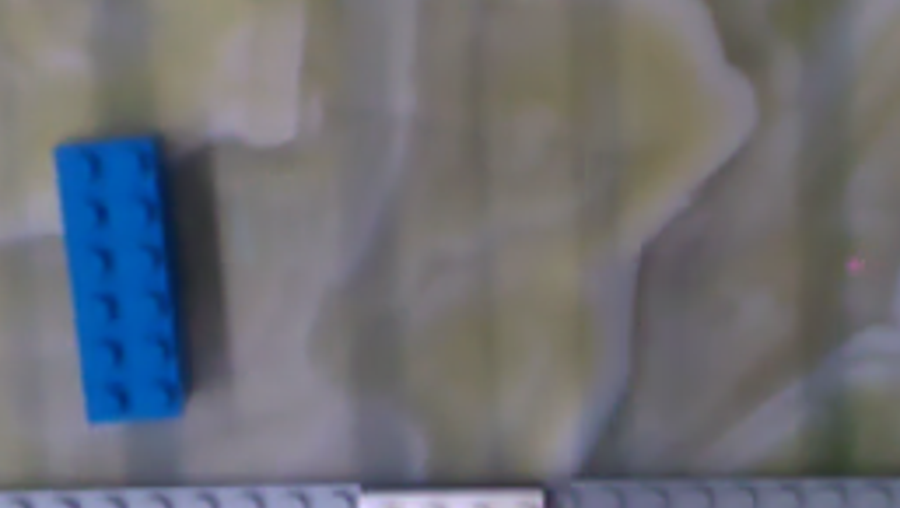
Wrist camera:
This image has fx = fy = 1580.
Operator: Tell me how wide the blue block at (110, 169) is.
Robot: A gripper closing on the blue block at (110, 169) needs an opening of about 1.7 cm.
Operator: What length does the blue block at (110, 169) have?
Robot: From one end to the other, the blue block at (110, 169) is roughly 4.7 cm.
Operator: What distance is the blue block at (110, 169) from the camera at?
Robot: From the lens, the blue block at (110, 169) is about 26.0 cm away.
